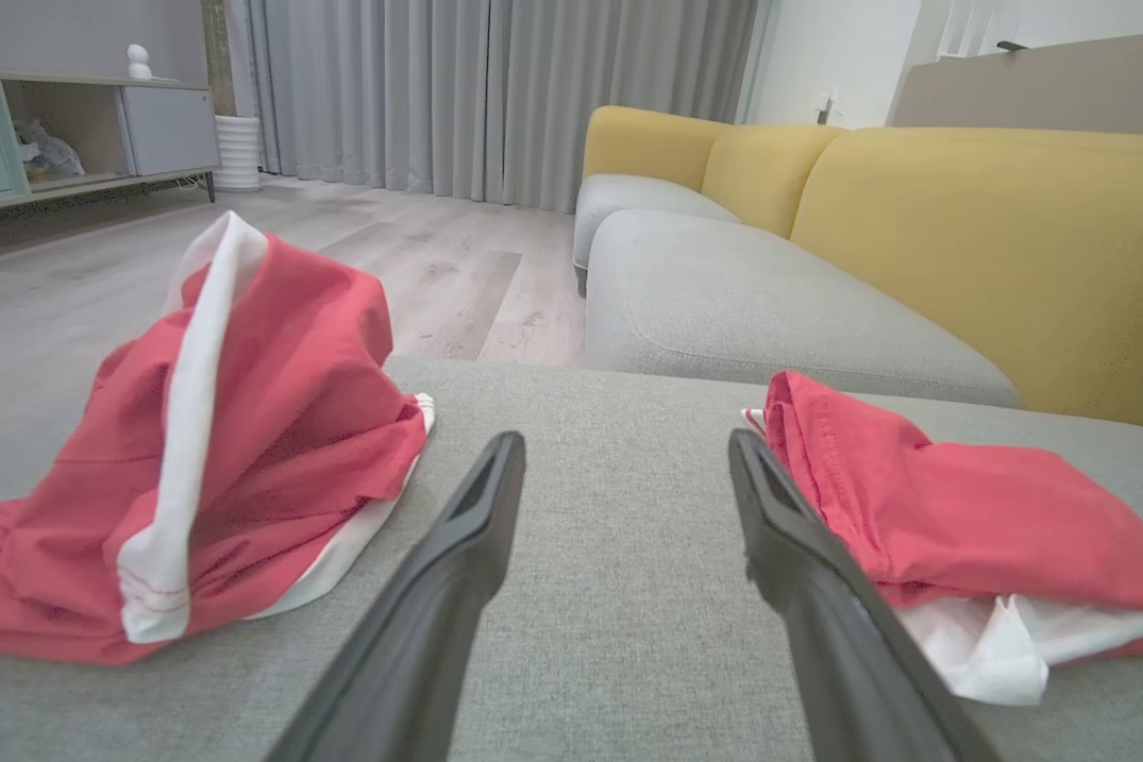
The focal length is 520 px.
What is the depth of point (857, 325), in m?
0.710
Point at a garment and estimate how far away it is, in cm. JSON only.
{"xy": [195, 418], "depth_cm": 16.0}
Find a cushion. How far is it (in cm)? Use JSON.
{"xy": [720, 306], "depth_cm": 69.7}
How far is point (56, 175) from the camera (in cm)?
165.8
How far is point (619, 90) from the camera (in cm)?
314.7
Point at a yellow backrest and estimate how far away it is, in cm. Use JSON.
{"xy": [1093, 251], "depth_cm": 65.6}
